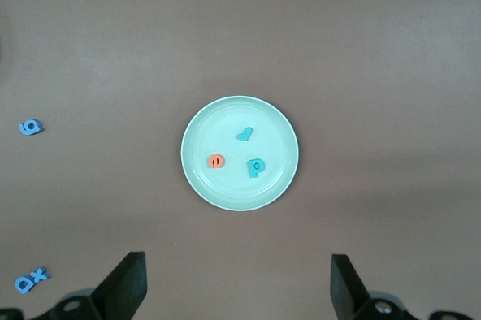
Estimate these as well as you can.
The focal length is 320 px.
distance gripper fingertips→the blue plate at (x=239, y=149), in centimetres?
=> Distance is 39.3cm.
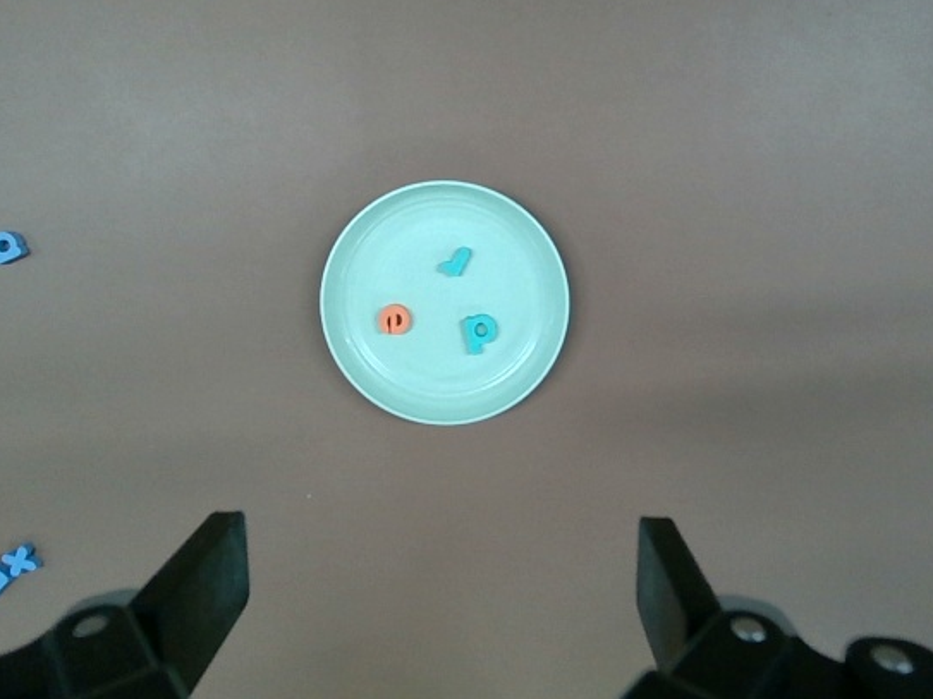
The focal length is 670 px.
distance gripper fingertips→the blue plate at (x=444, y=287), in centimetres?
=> Distance is 39.2cm.
